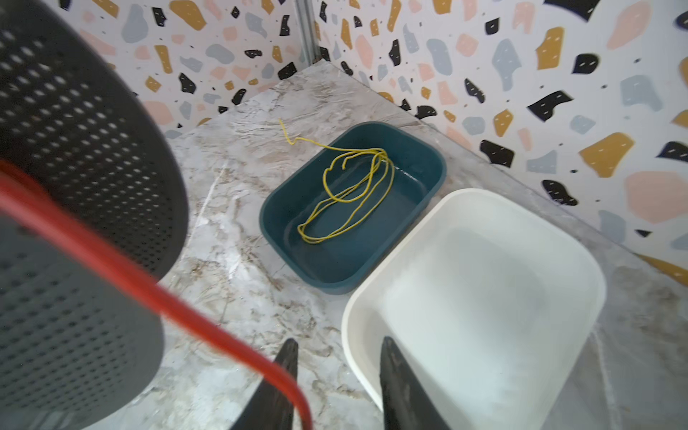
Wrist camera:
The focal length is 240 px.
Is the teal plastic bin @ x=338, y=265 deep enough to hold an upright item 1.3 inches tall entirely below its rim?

Yes

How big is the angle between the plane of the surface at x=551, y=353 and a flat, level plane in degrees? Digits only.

86

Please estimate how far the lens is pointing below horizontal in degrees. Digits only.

56

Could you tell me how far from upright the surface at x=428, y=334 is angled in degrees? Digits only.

90

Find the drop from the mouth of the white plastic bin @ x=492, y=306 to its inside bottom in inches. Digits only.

2.6

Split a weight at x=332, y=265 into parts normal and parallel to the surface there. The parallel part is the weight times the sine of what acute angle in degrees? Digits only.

1

